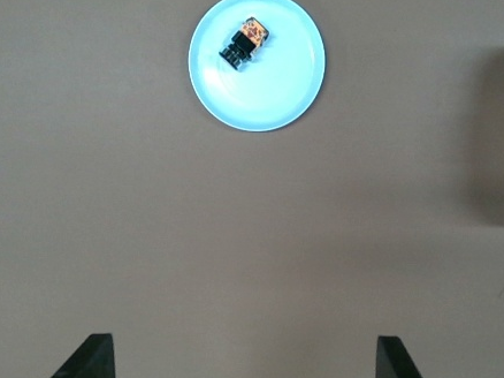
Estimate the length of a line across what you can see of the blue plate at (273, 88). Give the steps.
Real size ≈ 18.5 cm
Edges: (189, 61), (325, 61)
Apparent size = 325 - 189 = 136 px
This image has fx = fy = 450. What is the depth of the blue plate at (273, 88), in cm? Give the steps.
Depth = focal length * real size / apparent size = 450 * 18.5 / 136 = 61.2 cm
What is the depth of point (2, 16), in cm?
61.1
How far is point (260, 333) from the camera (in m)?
0.685
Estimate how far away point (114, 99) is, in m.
0.630
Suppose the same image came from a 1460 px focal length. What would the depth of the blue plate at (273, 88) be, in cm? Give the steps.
Depth = focal length * real size / apparent size = 1460 * 18.5 / 136 = 198.6 cm
